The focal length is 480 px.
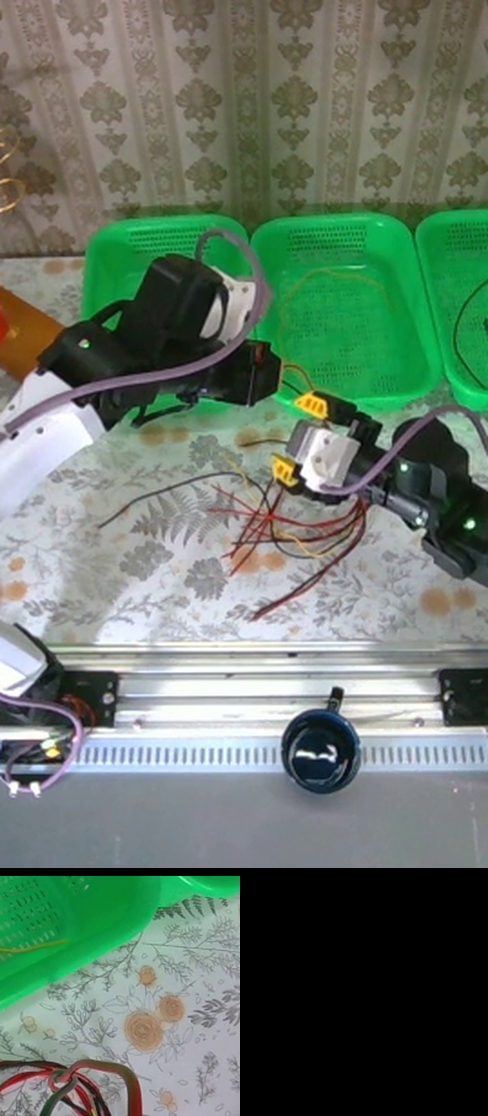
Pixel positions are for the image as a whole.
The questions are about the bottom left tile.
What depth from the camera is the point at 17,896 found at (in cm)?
42.7

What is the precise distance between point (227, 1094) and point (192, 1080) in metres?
0.041

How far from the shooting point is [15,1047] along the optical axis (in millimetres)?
385

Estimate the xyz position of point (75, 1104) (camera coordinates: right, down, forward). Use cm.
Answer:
(-3.6, 8.9, 38.7)

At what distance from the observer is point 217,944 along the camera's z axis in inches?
20.46

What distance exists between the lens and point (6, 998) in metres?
0.291

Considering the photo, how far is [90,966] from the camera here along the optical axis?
441 mm

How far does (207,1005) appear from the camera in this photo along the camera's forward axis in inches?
19.12

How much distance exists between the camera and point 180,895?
43.2 cm

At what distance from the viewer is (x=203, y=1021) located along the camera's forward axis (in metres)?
0.477

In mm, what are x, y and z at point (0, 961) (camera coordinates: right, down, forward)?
(-99, -28, 402)

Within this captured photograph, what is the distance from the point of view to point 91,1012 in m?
0.426

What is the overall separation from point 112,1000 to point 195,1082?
0.360 feet

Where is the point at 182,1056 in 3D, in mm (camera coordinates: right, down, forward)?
(60, 58, 453)

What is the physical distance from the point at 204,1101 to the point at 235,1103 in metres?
0.036
